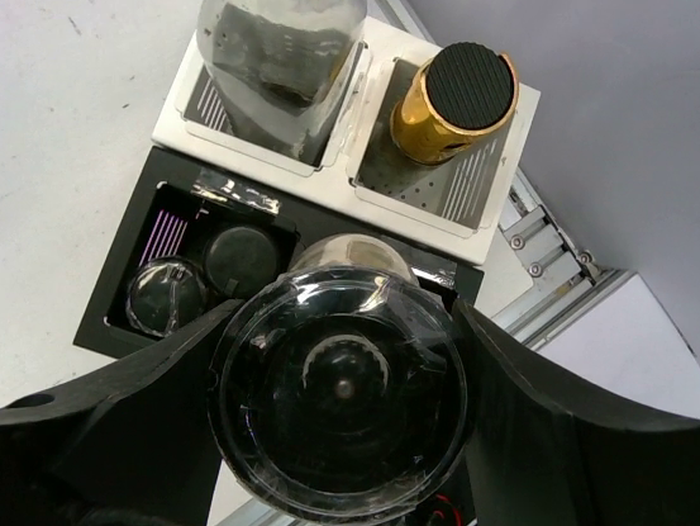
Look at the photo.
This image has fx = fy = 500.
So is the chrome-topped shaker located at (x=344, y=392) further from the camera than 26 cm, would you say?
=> no
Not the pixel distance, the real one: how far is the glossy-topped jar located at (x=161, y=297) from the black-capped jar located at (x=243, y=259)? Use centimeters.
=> roughly 4.4 cm
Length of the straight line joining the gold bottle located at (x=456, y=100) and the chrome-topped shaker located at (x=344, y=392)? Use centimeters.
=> roughly 14.0 cm
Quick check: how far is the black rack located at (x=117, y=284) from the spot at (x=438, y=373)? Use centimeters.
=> roughly 19.3 cm
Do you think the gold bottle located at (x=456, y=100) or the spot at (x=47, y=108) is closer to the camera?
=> the gold bottle located at (x=456, y=100)
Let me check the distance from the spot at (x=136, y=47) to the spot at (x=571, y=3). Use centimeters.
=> roughly 31.1 cm
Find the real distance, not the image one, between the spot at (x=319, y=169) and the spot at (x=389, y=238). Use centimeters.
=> roughly 5.2 cm
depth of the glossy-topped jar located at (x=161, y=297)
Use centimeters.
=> roughly 25.0 cm
